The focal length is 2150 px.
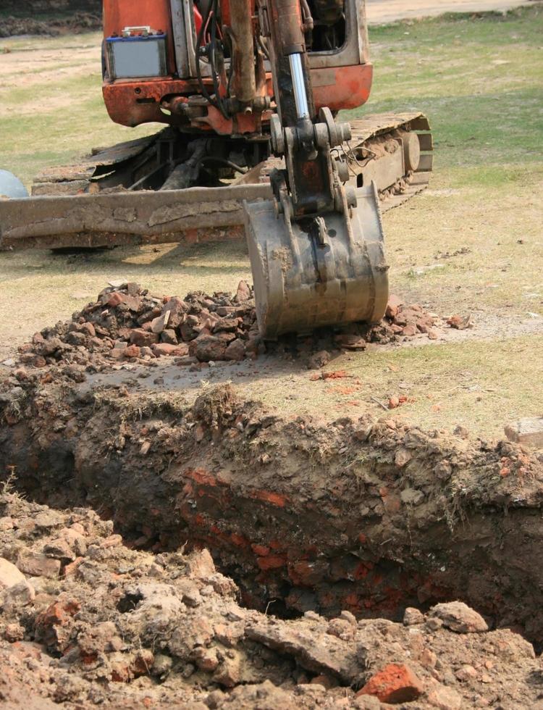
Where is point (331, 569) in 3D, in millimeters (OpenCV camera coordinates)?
(302, 1087, 10906)

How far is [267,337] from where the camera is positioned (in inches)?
531

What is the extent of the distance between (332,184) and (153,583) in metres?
4.08

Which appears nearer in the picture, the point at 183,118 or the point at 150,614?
the point at 150,614

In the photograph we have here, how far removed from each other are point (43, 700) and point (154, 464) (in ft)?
14.7

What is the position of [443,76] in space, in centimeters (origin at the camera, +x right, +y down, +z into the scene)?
(314, -508, 3931)

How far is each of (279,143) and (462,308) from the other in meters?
3.22

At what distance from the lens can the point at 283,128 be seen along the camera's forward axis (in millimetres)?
12508

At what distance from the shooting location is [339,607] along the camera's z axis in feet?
35.5

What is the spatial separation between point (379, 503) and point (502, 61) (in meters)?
30.4

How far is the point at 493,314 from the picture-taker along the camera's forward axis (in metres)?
14.8

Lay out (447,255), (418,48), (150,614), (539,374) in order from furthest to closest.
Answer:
(418,48) > (447,255) > (539,374) > (150,614)

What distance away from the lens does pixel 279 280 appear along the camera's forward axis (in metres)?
12.6

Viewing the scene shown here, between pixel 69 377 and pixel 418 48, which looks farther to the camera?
pixel 418 48

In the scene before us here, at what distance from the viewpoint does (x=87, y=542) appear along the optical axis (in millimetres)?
10477

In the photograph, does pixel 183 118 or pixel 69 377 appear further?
pixel 183 118

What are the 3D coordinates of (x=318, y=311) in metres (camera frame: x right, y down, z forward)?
(0.28, -0.26, 12.98)

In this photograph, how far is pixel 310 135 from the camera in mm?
12453

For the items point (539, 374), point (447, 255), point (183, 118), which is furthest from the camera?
point (183, 118)

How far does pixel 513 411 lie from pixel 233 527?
5.21 feet

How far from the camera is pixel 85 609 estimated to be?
8.70m

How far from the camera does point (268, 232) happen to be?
12.8 metres

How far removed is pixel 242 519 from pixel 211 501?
247 millimetres
